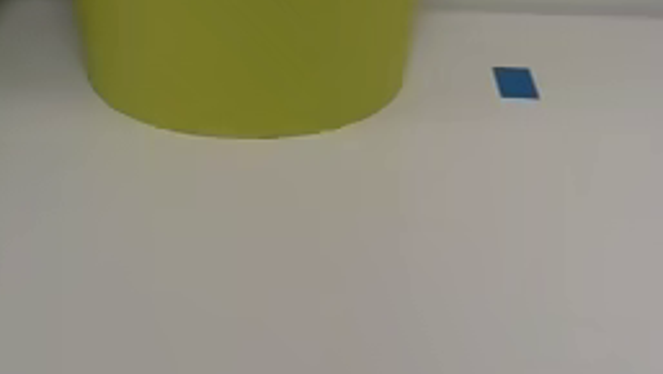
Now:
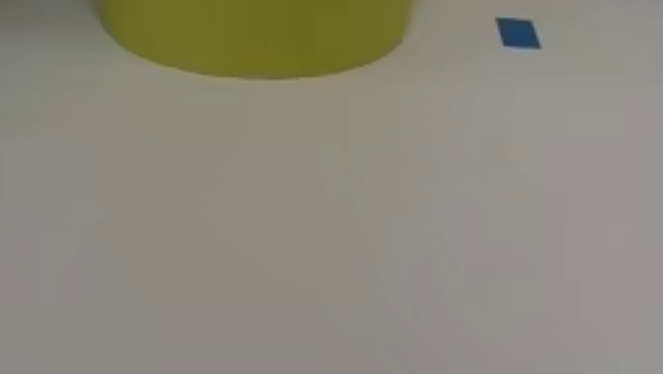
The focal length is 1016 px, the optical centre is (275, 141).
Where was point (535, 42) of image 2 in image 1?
[533, 92]
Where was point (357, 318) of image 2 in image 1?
out of view
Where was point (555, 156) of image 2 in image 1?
[557, 210]
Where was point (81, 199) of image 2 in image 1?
[70, 269]
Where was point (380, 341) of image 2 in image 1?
out of view
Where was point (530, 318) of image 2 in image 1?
out of view
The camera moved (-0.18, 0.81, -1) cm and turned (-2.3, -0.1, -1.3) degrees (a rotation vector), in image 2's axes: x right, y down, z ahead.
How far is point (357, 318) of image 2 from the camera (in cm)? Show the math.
In image 1: out of view, so can't triangulate
Estimated depth ~ 31.2 cm
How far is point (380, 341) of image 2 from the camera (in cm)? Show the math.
In image 1: out of view, so can't triangulate
Estimated depth ~ 30.4 cm
